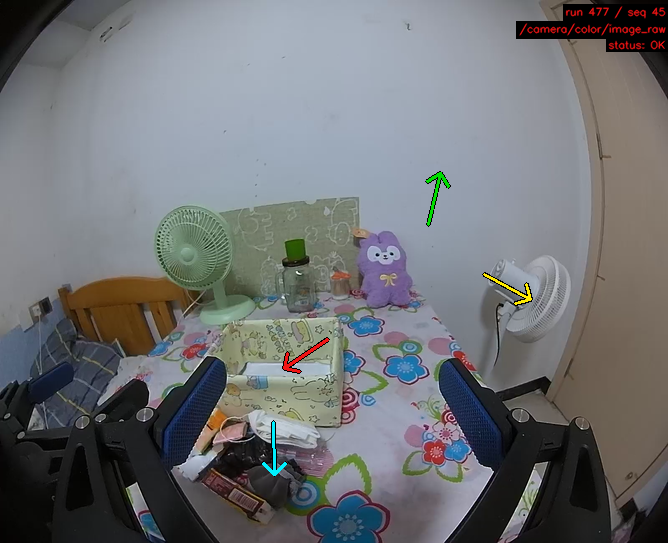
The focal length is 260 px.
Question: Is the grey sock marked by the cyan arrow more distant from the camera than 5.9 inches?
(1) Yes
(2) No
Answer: (1) Yes

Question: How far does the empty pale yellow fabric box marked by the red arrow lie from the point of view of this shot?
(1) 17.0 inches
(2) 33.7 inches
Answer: (1) 17.0 inches

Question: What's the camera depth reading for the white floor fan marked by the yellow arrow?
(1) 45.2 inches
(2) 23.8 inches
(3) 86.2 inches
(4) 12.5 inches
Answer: (2) 23.8 inches

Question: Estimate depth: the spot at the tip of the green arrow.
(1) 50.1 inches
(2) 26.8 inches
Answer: (2) 26.8 inches

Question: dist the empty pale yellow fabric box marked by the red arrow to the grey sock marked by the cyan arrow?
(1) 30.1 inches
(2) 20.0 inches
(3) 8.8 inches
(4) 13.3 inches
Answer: (3) 8.8 inches

